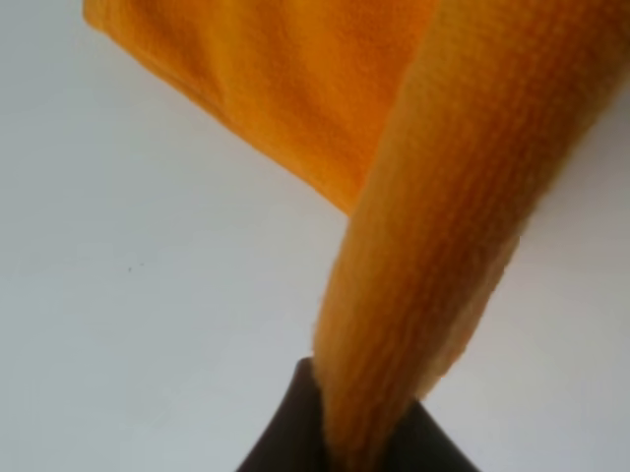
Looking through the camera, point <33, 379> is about 341 millimetres away.
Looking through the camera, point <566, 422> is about 215 millimetres away.
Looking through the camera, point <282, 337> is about 262 millimetres away.
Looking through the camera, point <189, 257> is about 278 millimetres away.
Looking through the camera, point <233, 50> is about 218 millimetres away.
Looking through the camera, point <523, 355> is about 218 millimetres away.
